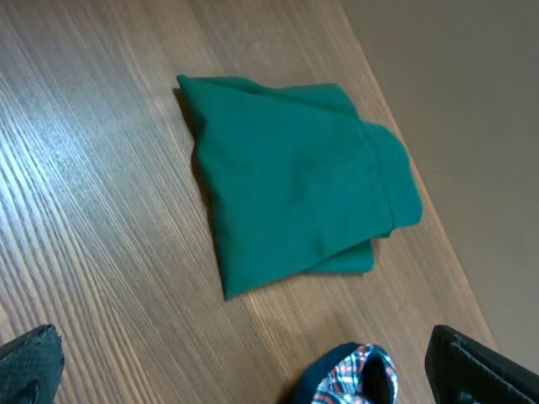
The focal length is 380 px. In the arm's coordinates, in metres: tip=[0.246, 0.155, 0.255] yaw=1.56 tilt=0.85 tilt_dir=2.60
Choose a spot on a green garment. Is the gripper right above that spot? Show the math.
Green garment: at (295, 185)
Where the gripper would land: (88, 315)
Error right in the image ≈ 0.182 m
Error up in the image ≈ 0.133 m
Image right, in the arm's axes = (cos(yaw), sin(yaw)) = (cos(1.56), sin(1.56)) = (0.011, 1.000)
Image up, in the arm's axes = (-sin(yaw), cos(yaw)) = (-1.000, 0.011)
Move = error right × image right + error up × image up = 0.182 × (0.011, 1.000) + 0.133 × (-1.000, 0.011) = (-0.131, 0.183) m
Target = tip + move = (0.246, 0.155) + (-0.131, 0.183) = (0.115, 0.338) m
Distance to move = √((-0.131)² + 0.183²) = 0.225 m
Lined up (within 0.02 m)? 0.225 ≥ 0.02, so no
